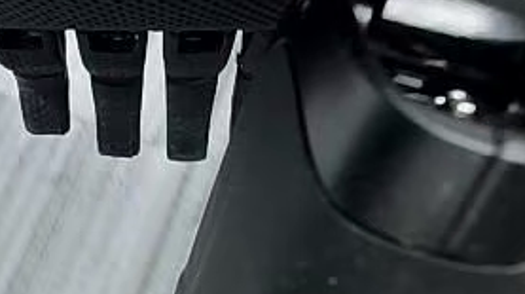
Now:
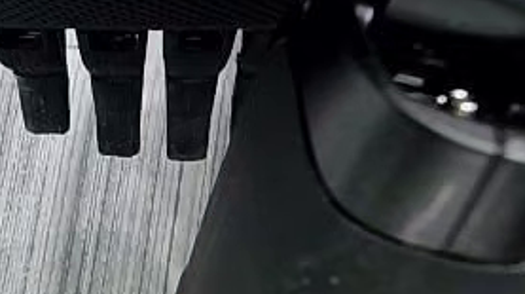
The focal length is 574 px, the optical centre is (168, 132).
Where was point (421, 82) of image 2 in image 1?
on the gripper
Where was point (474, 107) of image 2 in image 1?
on the gripper
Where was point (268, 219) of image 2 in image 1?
on the gripper
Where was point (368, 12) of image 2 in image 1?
on the gripper
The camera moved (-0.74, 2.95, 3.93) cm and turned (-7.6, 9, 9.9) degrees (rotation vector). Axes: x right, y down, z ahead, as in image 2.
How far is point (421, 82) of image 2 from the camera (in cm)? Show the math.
In image 1: it moves with the camera, so can't triangulate
Depth by eye ≈ 5.7 cm
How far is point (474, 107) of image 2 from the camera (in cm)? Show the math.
In image 1: it moves with the camera, so can't triangulate
Depth by eye ≈ 5.3 cm
